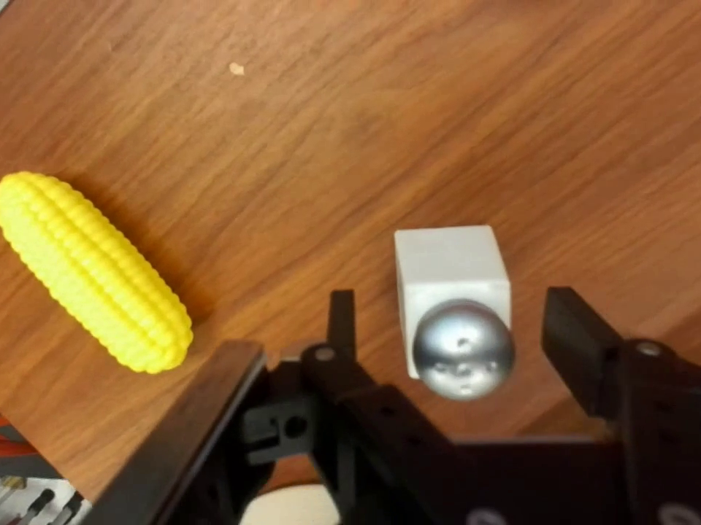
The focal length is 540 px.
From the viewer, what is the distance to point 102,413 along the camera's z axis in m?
0.240

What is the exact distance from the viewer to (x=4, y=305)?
232mm

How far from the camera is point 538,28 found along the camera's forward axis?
17.7 centimetres

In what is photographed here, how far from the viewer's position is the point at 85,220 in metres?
0.196

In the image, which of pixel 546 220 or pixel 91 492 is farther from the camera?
pixel 91 492

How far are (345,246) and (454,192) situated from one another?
0.046m

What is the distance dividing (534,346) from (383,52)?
0.123 m

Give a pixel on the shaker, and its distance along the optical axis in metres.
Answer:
[448, 256], 0.165 metres

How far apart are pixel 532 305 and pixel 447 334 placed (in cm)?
7.9

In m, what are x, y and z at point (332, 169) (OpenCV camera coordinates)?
(-0.007, -0.034, 0.199)

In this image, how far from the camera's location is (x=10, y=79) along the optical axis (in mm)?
206

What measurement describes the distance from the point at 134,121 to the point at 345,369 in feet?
0.462

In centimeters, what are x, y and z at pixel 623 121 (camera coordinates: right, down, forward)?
(9.3, -4.8, 18.1)

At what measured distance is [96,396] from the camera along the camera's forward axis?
0.238 meters

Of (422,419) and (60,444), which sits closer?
(422,419)

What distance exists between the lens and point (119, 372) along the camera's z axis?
0.766 ft

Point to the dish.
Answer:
[291,507]

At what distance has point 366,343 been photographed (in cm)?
21.5

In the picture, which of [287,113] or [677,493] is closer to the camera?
[677,493]
